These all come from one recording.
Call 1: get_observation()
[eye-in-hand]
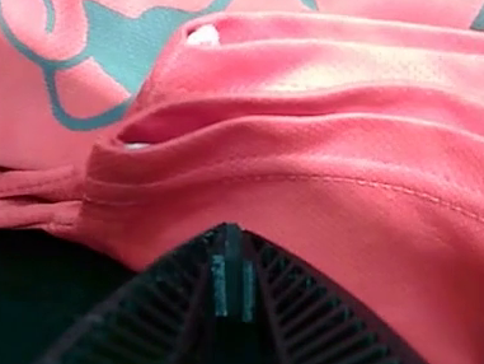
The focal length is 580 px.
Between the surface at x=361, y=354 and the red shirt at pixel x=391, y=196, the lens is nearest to the surface at x=361, y=354.
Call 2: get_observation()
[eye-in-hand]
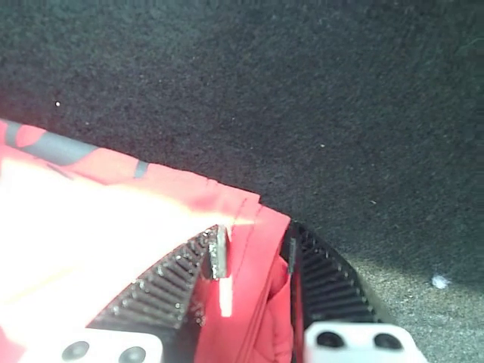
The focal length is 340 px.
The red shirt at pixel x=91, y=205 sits 14 cm from the camera.
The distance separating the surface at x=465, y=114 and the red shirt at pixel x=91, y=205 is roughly 16 cm.
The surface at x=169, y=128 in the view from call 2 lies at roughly 15 cm from the camera.
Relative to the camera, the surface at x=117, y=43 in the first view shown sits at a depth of 15 cm.
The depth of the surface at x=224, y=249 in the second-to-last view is 13 cm.
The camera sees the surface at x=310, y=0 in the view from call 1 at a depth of 15 cm.
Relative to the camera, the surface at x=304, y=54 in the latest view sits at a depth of 14 cm.
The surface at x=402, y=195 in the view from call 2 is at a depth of 15 cm.
